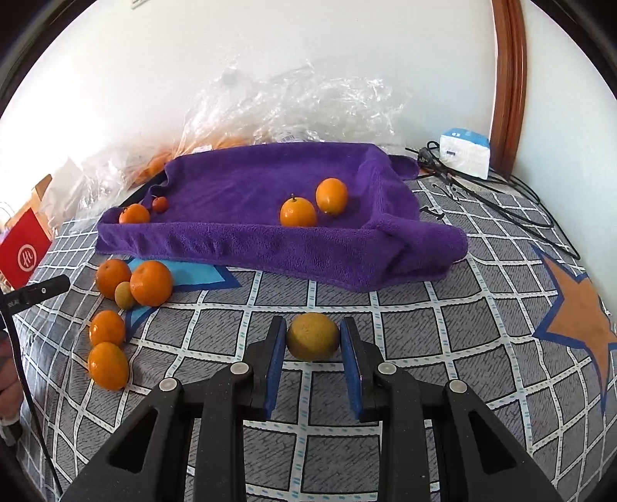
<question>Which is further into the scene, the spot at (391, 231) or the spot at (358, 345)?</question>
<answer>It would be the spot at (391, 231).</answer>
<question>At what distance from the camera does the spot at (193, 203) appear? In cm, please.</question>
<answer>Depth: 26.9 cm.</answer>
<question>Which of the spot at (265, 175) and the spot at (123, 246) is the camera farther from?</question>
<answer>The farther one is the spot at (265, 175).</answer>
<question>Distance of the spot at (240, 90) from the lens? In cm, please.</question>
<answer>Approximately 34.5 cm.</answer>
<question>Say the depth of the spot at (355, 330). In cm, please.</question>
<answer>10.3 cm from the camera.</answer>
